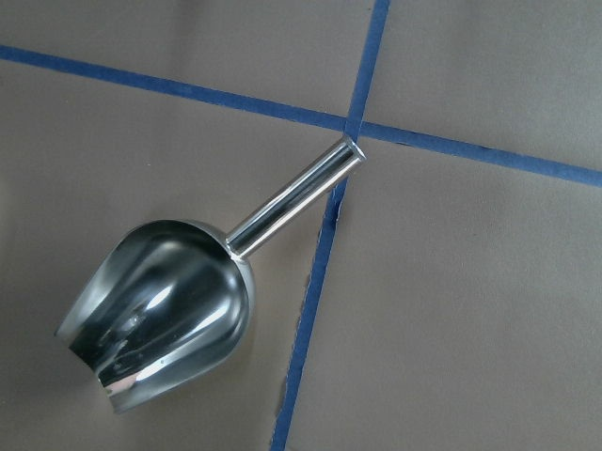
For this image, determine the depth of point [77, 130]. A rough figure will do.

Roughly 12 inches.

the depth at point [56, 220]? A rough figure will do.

12 inches.

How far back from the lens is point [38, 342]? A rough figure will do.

The camera is 12 inches from point [38, 342].

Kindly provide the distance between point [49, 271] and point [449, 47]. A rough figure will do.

Around 13 inches.

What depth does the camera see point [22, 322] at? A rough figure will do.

Roughly 12 inches.

